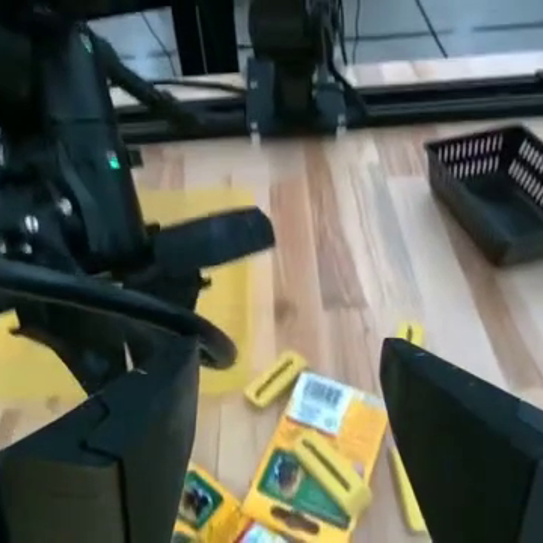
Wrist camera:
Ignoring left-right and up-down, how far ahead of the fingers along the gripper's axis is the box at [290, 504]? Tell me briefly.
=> Around 14.9cm forward.
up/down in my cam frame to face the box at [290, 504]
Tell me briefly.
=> Should be down.
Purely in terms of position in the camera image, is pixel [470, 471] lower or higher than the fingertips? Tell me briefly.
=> In the camera image, pixel [470, 471] appears lower than the fingertips.
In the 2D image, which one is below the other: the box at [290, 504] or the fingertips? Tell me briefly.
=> In the 2D image, the box at [290, 504] is below the fingertips.
